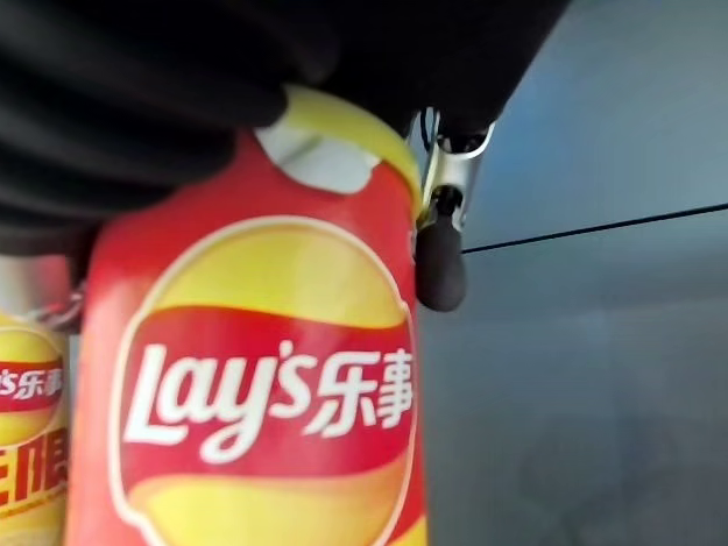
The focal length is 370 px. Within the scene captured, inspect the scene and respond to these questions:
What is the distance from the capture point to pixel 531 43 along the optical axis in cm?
6.4

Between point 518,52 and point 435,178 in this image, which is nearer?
point 518,52

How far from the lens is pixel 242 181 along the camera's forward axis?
5.7 centimetres

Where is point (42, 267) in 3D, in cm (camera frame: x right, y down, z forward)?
(-5.6, -0.1, 6.2)

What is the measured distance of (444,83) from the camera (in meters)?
0.069

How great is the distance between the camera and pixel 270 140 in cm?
5.8

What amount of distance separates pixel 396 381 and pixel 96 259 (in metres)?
0.054

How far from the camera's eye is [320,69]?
0.059m

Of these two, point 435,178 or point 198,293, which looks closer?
point 198,293

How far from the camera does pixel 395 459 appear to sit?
60 mm

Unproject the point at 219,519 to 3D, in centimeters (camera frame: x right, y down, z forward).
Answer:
(-1.9, 3.3, 4.7)

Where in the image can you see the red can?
(259, 380)

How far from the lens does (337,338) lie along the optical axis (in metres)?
0.057

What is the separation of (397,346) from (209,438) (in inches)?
1.29

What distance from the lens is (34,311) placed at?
66mm

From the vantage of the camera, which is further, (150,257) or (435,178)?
(435,178)
